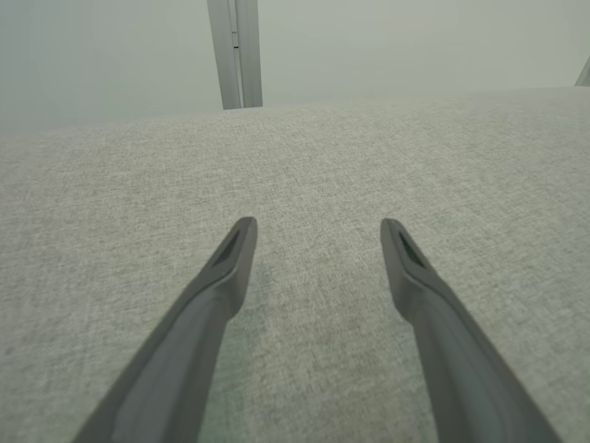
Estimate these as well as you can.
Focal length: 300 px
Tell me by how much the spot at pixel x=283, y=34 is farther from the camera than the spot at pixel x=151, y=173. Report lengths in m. 0.345 m.
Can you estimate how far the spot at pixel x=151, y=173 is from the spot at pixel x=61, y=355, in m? 0.102 m.
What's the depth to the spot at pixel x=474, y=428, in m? 0.050 m.
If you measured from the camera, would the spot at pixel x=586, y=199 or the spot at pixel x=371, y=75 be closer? The spot at pixel x=586, y=199.
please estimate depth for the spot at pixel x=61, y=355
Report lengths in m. 0.092 m.
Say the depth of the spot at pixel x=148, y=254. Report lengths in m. 0.122 m.
